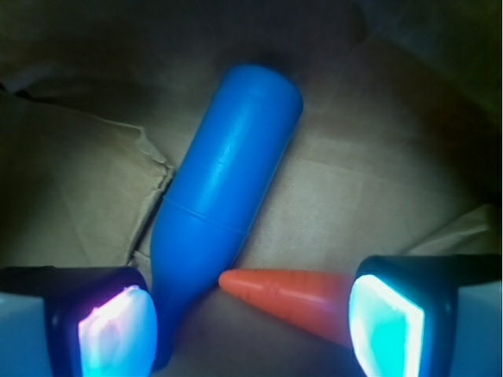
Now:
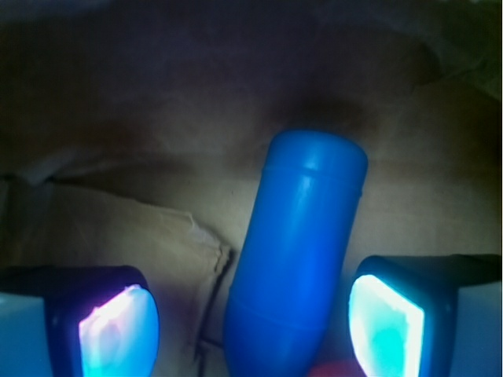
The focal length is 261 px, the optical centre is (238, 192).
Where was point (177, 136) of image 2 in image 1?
[146, 66]
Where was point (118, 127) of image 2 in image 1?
[94, 47]
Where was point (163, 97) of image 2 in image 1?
[136, 22]
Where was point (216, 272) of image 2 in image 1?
[160, 189]
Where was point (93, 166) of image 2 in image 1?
[66, 88]
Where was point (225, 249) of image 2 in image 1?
[171, 169]
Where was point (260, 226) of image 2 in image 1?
[201, 141]
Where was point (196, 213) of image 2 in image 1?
[153, 140]
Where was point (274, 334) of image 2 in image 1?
[196, 229]
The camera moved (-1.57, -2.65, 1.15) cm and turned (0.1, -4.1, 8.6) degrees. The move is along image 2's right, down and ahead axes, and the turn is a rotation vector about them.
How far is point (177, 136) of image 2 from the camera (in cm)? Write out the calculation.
Match in image 1: (146, 66)
Lens distortion: small
With the camera's turn undone = (146, 66) rotated by (-0.1, 4.1, -8.6) degrees = (149, 83)
Shift in y = 83 - 136 = -53 px
Pixels from centre = 83 - 192 = -109 px
Depth = (focal length × move down - pixels from centre × move ahead) / shift = (261 × (-2.65) - (-109) × 1.15) / (-53) = (-691.65 - (-125.35)) / (-53) = -566.3 / (-53) = 10.7 cm
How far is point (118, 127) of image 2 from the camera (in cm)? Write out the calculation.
Match in image 1: (94, 47)
Lens distortion: too large to triangulate
Estimated depth ≈ 9.5 cm
